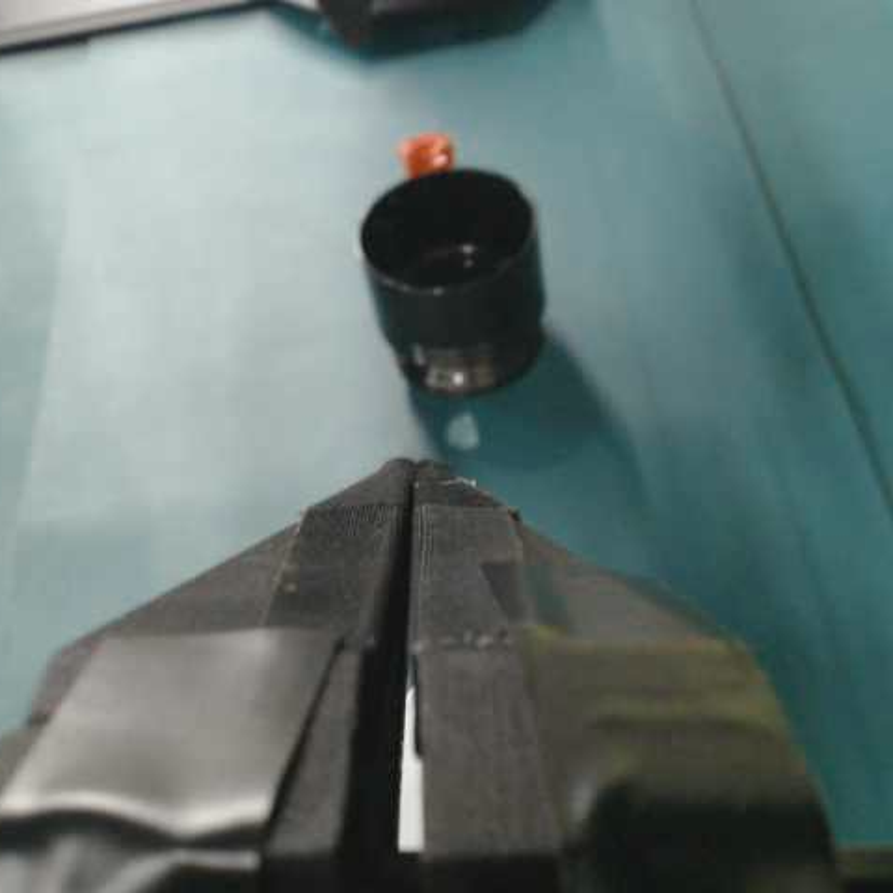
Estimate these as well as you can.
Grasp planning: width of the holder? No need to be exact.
7 centimetres
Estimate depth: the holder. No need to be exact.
51 centimetres
